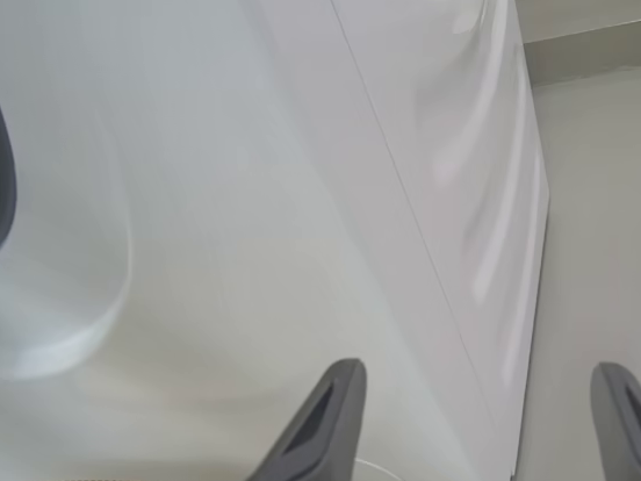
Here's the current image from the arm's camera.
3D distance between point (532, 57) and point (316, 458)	0.898 m
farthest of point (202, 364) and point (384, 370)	point (202, 364)
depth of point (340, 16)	0.227 m
